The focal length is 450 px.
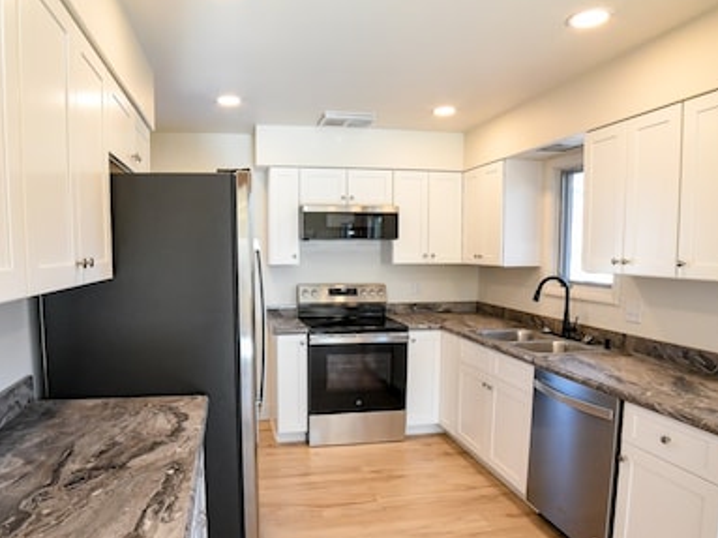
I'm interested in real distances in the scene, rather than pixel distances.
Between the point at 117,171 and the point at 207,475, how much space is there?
136cm

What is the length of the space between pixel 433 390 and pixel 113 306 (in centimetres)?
268

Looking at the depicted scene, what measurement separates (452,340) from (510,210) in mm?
1059

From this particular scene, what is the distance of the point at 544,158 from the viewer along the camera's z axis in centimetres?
364

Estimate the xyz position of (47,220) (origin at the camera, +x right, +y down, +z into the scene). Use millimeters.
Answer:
(-789, -122, 1036)

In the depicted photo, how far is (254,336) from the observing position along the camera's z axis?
72.8 inches

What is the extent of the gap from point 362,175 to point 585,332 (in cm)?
198

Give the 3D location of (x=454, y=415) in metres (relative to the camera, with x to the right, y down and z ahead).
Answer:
(0.70, 1.14, 3.53)

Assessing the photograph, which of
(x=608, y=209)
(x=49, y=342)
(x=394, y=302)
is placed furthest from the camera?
(x=394, y=302)

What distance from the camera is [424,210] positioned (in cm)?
399

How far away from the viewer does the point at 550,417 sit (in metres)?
2.49

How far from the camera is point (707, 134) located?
2145mm

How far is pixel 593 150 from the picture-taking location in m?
2.73

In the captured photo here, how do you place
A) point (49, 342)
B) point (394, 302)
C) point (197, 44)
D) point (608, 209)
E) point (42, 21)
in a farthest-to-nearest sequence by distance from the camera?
point (394, 302)
point (608, 209)
point (197, 44)
point (49, 342)
point (42, 21)

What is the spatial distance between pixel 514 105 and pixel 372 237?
1.35 meters

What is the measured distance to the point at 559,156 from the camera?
3.56 m

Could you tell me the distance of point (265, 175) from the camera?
153 inches

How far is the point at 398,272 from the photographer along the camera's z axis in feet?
13.9

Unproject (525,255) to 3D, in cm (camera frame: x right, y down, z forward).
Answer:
(121, -8, 363)

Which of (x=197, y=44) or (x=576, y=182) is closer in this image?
(x=197, y=44)

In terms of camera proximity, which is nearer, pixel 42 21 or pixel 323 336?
pixel 42 21

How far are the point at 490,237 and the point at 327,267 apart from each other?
135cm

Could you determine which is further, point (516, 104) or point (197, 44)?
point (516, 104)
